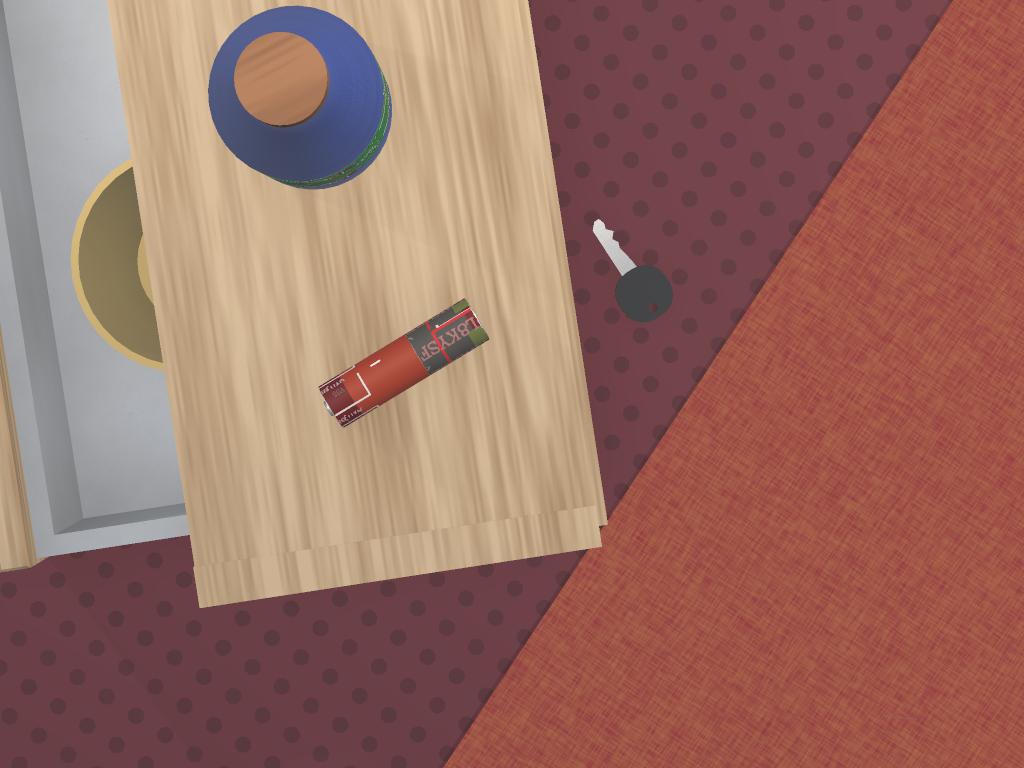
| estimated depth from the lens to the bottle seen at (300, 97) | 1.28 m |
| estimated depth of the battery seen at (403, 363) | 1.49 m |
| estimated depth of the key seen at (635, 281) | 1.84 m |
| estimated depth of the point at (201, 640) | 1.85 m |
